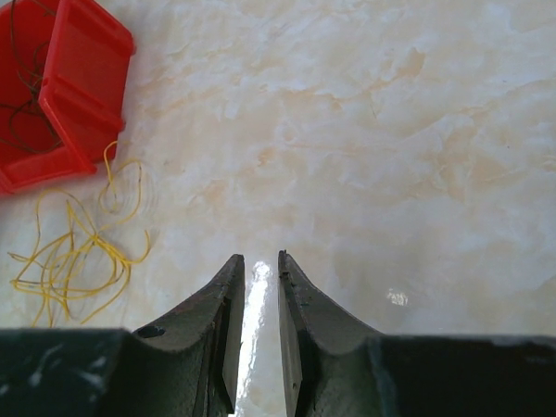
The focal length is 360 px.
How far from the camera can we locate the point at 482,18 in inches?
8.61

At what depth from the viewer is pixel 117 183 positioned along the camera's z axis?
326 mm

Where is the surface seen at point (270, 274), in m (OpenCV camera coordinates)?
(-0.005, 0.043, 0.234)

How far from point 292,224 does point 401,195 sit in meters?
0.069

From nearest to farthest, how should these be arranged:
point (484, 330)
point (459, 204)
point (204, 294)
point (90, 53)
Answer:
1. point (204, 294)
2. point (484, 330)
3. point (459, 204)
4. point (90, 53)

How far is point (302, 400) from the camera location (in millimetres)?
71

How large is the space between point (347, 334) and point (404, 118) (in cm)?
18.1

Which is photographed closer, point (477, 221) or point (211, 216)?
point (477, 221)

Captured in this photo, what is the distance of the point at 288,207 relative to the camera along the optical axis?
0.793 feet

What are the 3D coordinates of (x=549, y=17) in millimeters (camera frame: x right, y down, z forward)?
(150, -105, 202)

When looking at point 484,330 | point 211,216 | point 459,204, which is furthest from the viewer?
point 211,216

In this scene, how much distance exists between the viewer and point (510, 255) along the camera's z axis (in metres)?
0.179

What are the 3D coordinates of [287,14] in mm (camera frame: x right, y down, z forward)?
(8, -155, 290)

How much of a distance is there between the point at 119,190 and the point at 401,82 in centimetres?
24.7

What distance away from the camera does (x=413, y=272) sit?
0.196m

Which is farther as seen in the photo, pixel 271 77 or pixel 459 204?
pixel 271 77

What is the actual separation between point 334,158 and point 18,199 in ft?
1.191

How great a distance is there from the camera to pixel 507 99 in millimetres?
200

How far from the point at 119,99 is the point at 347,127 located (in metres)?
0.235

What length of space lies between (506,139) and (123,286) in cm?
28.0

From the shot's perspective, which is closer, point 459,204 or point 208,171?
point 459,204

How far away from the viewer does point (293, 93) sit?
26.6cm

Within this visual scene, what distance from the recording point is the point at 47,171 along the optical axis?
318 millimetres
